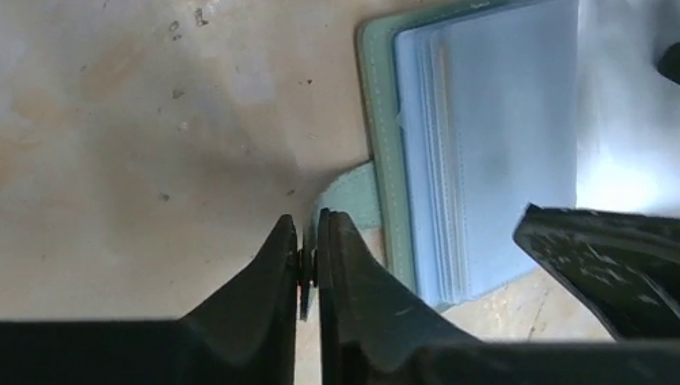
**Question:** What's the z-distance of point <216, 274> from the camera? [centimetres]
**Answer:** I'd say 16 cm.

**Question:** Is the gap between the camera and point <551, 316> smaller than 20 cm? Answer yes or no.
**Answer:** no

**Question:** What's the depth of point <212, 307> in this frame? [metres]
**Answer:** About 0.09 m.

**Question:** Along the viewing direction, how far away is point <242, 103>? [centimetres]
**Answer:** It's roughly 15 cm from the lens.

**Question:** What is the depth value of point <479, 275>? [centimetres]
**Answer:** Somewhere near 20 cm.

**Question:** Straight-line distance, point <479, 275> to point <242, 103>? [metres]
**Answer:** About 0.10 m.

